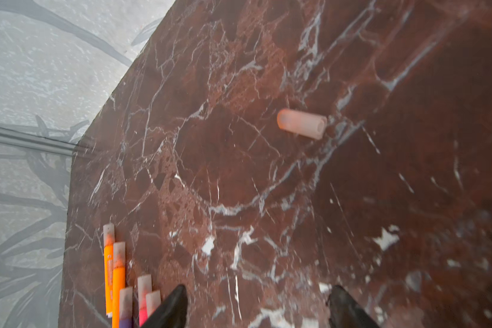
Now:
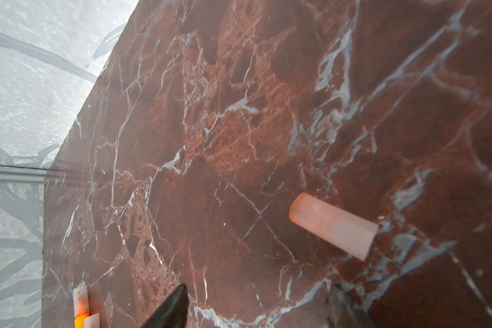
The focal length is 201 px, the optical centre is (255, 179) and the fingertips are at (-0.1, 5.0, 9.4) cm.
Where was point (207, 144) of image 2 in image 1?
[225, 95]
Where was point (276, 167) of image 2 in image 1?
[272, 100]
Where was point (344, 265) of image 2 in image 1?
[308, 149]
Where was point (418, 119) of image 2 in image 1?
[351, 59]
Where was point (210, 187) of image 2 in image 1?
[225, 123]
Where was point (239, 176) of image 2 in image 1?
[247, 111]
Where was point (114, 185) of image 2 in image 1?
[146, 140]
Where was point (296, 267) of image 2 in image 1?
[280, 159]
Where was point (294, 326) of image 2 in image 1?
[277, 195]
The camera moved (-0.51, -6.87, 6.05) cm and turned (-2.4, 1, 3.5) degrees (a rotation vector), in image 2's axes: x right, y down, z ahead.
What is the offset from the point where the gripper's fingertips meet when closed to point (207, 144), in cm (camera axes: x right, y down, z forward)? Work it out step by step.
In image 1: (225, 95)
Lens distortion: small, but non-square pixels can throw off triangulation
Depth by eye ≈ 15.8 cm
Right of the camera ≈ -3.8 cm
Down from the camera ≈ -2.6 cm
Offset = (right, down, depth) - fingertips = (-3.8, -2.6, 15.8) - (-0.1, 5.0, 9.4) = (-3.7, -7.6, 6.4) cm
Between the fingers? no
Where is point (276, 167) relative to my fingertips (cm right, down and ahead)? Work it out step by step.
In image 1: (272, 100)
Lens distortion: small, but non-square pixels can throw off triangulation
Depth by eye ≈ 12.0 cm
Right of the camera = (x - centre x) × depth / focal length = (276 - 255) × 12.0 / 201 = 1.3 cm
Down from the camera = (y - centre y) × depth / focal length = (167 - 179) × 12.0 / 201 = -0.7 cm
Offset = (right, down, depth) - fingertips = (1.3, -0.7, 12.0) - (-0.1, 5.0, 9.4) = (1.4, -5.7, 2.6) cm
Between the fingers? no
